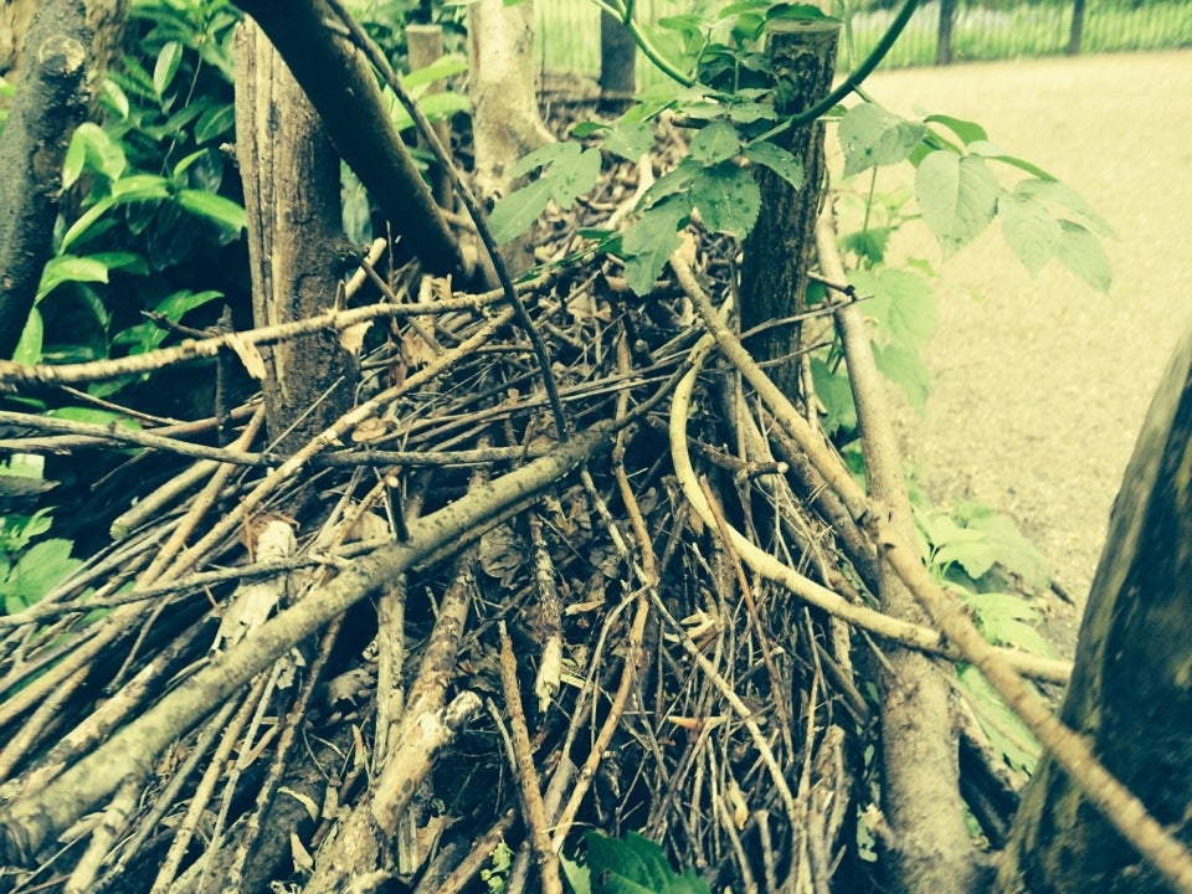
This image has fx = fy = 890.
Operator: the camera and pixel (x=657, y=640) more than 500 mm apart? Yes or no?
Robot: yes
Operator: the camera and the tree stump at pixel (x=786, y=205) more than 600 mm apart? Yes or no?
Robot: yes
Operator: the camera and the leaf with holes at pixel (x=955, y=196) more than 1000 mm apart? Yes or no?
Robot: no
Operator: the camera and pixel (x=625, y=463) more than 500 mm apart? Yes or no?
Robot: yes
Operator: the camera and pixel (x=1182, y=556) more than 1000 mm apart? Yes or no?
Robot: no
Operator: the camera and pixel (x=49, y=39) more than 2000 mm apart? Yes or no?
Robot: no
